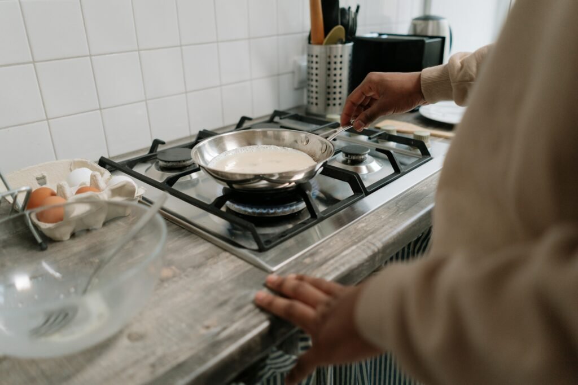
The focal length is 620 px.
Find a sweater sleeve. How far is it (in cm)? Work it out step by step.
Pixel: (453, 77)
Edges: (425, 97), (490, 46)
Size in pixels = √((490 - 425)² + (97 - 46)²) = 83 px
Physical size ≈ 15.7 cm
Depth = focal length × physical size / size in pixels = 620 × 15.7 / 83 = 117.3 cm
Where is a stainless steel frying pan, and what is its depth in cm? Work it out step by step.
Pixel: (265, 138)
Edges: (195, 161), (333, 150)
Size in pixels = √((333 - 195)² + (161 - 150)²) = 138 px
Physical size ≈ 25.4 cm
Depth = focal length × physical size / size in pixels = 620 × 25.4 / 138 = 114.1 cm
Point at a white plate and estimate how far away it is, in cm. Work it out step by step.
Pixel: (443, 112)
Edges: (419, 110), (463, 114)
Size in pixels = √((463 - 419)² + (114 - 110)²) = 44 px
Physical size ≈ 10.5 cm
Depth = focal length × physical size / size in pixels = 620 × 10.5 / 44 = 148.0 cm
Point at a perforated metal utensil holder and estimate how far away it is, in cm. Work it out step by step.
Pixel: (328, 77)
Edges: (323, 114), (332, 45)
Size in pixels = √((332 - 323)² + (114 - 45)²) = 70 px
Physical size ≈ 16.9 cm
Depth = focal length × physical size / size in pixels = 620 × 16.9 / 70 = 149.7 cm
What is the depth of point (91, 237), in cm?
94.6
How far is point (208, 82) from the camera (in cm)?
136.4
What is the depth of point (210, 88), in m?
1.371
